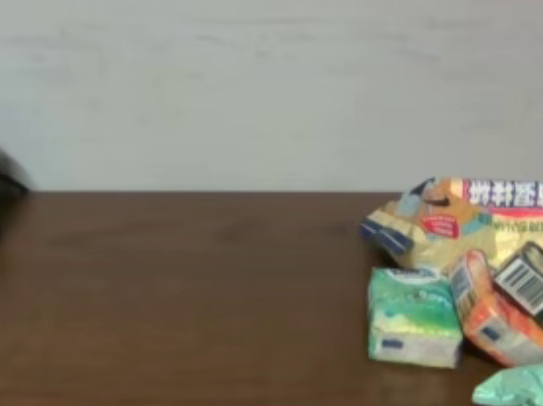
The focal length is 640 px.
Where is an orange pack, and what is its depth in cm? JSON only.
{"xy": [506, 332], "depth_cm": 36.7}
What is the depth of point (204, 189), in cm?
61.0
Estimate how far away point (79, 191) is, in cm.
62.0
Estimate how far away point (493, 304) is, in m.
0.373
